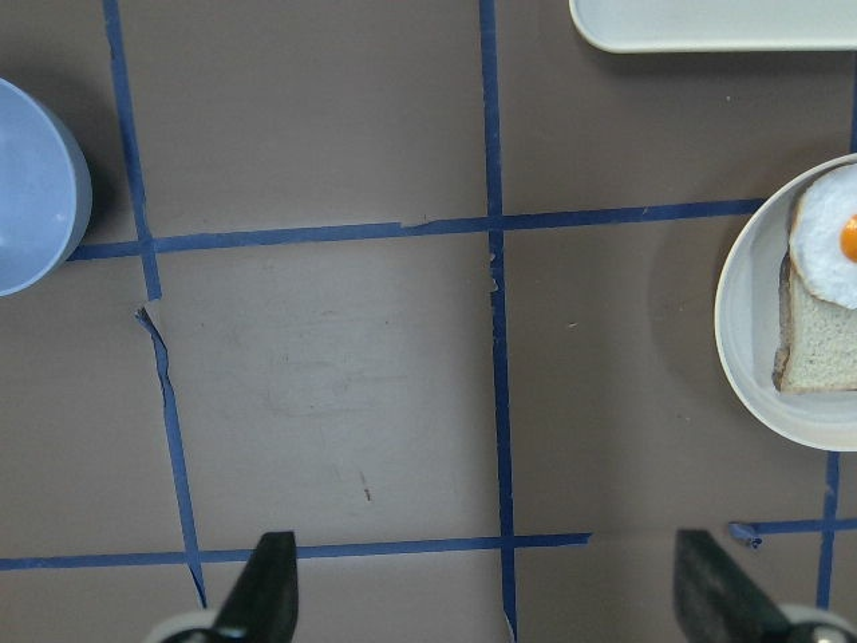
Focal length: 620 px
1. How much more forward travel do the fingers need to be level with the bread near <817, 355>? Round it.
26 centimetres
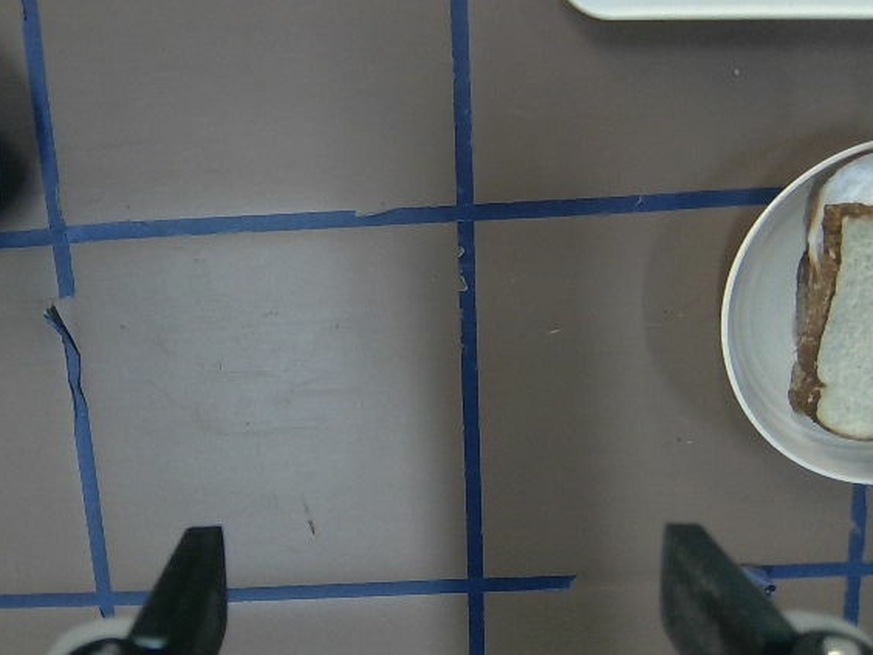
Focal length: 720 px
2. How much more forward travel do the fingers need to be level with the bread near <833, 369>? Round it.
25 centimetres
